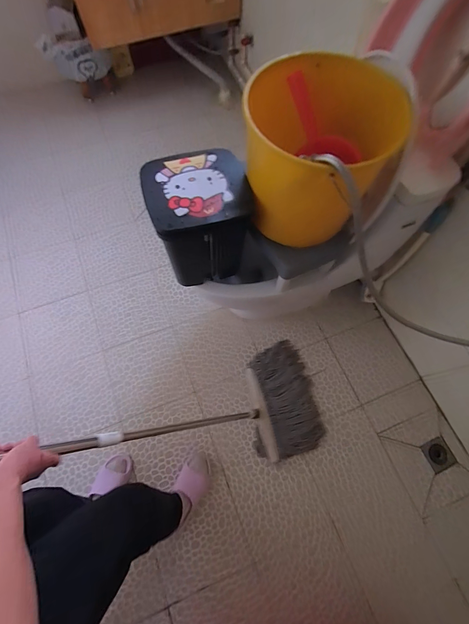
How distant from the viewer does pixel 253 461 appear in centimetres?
110.9

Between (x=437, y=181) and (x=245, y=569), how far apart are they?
1318 mm

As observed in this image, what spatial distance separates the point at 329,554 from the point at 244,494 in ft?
1.13

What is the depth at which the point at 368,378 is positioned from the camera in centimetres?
124.7

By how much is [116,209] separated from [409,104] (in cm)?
137.3

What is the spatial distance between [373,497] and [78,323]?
4.630 feet

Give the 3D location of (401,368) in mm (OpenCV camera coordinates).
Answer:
(718, 243, 1265)

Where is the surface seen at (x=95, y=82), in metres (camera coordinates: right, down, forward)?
(-0.848, -1.404, 1.798)

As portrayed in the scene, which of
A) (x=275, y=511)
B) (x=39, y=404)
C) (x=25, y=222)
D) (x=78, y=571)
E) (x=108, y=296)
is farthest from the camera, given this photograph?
(x=25, y=222)

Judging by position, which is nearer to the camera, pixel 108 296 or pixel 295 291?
pixel 295 291

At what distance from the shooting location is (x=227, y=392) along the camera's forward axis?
1196 millimetres

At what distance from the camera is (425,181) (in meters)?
0.71

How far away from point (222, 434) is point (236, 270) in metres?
0.66

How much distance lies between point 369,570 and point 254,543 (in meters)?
0.42

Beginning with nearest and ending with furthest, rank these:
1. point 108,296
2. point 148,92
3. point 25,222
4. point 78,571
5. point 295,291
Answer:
point 78,571 → point 295,291 → point 108,296 → point 25,222 → point 148,92

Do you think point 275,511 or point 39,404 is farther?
point 39,404

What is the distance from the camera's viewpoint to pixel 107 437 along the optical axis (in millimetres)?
627

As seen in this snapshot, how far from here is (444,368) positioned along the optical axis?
3.915 ft

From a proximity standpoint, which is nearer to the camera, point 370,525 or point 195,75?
point 370,525

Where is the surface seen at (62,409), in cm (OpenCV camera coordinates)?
(-68.2, 38.9, 116.0)

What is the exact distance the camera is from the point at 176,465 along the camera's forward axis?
109.4 cm

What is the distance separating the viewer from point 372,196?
699 mm

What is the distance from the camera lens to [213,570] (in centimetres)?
99.5
